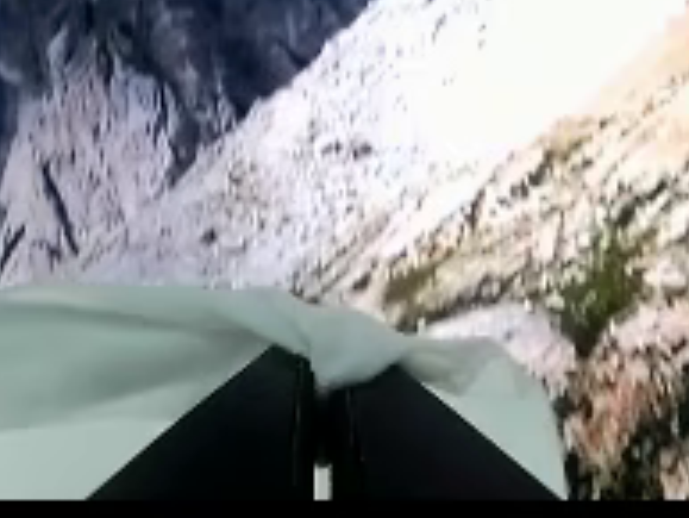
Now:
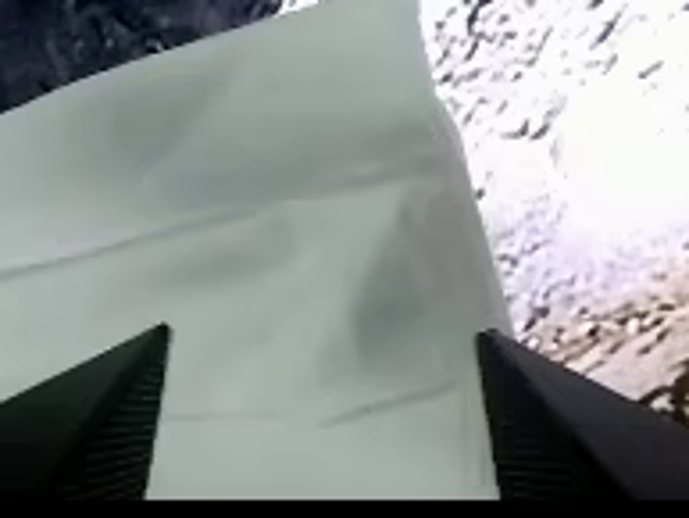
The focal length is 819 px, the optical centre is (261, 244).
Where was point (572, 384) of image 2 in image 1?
on the gripper
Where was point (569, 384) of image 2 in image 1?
on the gripper
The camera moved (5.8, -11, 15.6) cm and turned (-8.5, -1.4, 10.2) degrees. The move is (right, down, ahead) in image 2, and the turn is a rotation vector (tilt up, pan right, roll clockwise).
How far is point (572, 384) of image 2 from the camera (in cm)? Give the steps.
In image 1: it moves with the camera, so can't triangulate
Estimated depth ≈ 14.5 cm
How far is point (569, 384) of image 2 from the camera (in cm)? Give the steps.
In image 1: it moves with the camera, so can't triangulate
Estimated depth ≈ 14.5 cm
